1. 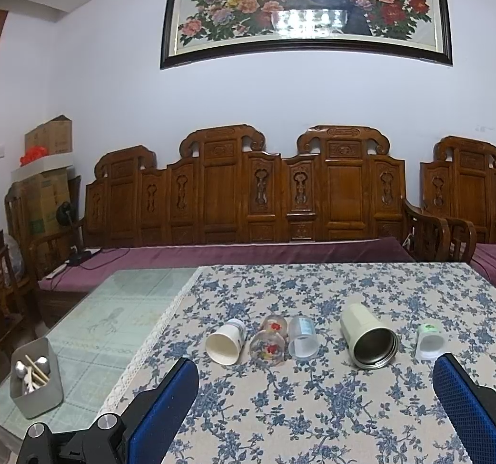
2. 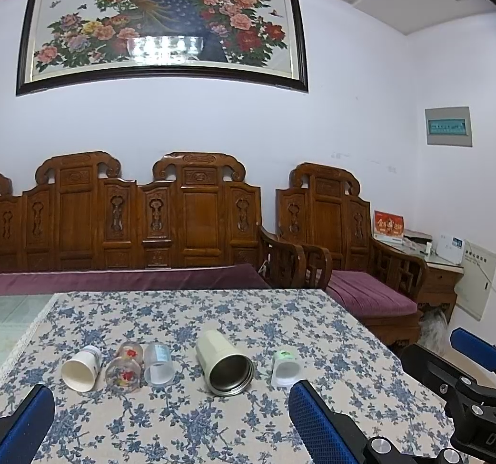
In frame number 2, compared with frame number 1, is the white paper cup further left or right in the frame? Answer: Left.
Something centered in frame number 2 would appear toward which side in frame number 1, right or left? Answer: Right.
